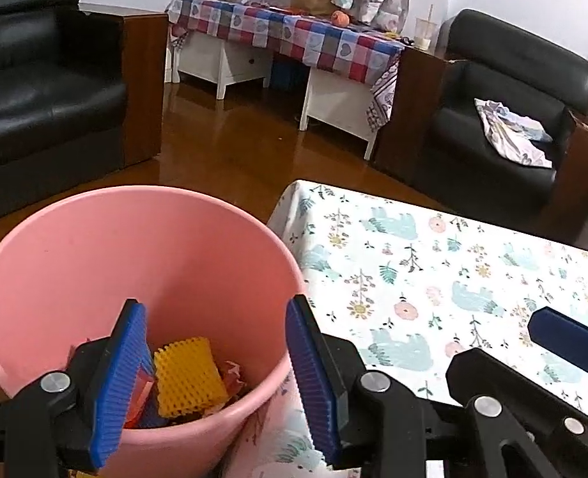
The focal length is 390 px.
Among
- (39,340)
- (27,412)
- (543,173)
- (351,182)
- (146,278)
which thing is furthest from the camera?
(351,182)

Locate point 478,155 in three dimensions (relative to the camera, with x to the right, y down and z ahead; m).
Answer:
(0.693, -0.284, 1.322)

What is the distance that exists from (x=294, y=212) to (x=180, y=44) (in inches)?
78.68

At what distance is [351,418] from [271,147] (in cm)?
164.5

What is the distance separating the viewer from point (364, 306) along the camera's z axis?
323mm

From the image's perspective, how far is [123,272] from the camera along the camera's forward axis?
34.5 cm

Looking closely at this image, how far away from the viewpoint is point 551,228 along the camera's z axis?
1277 millimetres

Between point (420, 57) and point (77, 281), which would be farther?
point (420, 57)

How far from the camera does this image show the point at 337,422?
3.01 inches

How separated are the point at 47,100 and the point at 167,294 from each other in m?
0.86

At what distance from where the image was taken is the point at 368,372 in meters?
0.09

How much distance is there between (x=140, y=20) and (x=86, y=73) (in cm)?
25.1

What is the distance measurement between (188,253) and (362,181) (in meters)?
1.31

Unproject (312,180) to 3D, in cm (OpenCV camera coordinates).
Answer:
(7.5, -22.3, 150.3)

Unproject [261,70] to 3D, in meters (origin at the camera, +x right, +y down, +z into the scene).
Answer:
(-0.166, -0.998, 2.189)

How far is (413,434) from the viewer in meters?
0.07

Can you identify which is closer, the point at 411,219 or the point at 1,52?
the point at 411,219

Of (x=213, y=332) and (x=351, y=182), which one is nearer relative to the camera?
(x=213, y=332)

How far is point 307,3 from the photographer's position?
5.785 feet

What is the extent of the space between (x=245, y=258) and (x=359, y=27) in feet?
5.83

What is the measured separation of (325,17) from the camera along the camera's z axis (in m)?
1.70

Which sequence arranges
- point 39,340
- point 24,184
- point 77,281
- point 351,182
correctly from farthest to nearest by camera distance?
point 351,182, point 24,184, point 77,281, point 39,340

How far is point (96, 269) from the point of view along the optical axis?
325mm
